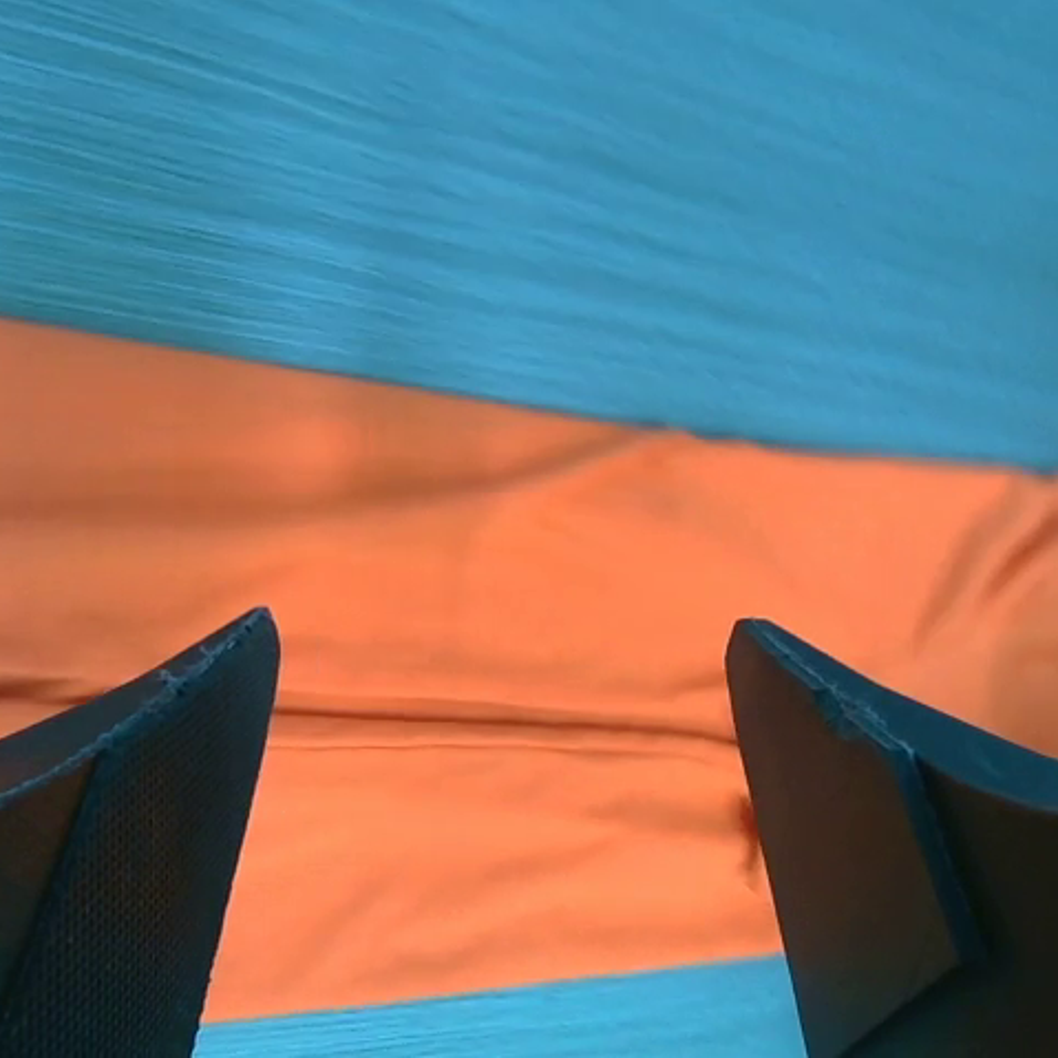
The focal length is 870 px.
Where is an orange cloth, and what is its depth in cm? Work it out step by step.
Position in the image: (500, 791)
Opposite edges: (446, 990), (517, 411)
Size in the image = √((517 − 446)² + (990 − 411)²) = 583 px
Real size ≈ 21.1 cm
Distance from the camera = focal length × real size / size in the image = 870 × 21.1 / 583 = 31.5 cm
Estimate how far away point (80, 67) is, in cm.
24.9
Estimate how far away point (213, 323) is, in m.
0.27
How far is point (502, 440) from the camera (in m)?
0.30
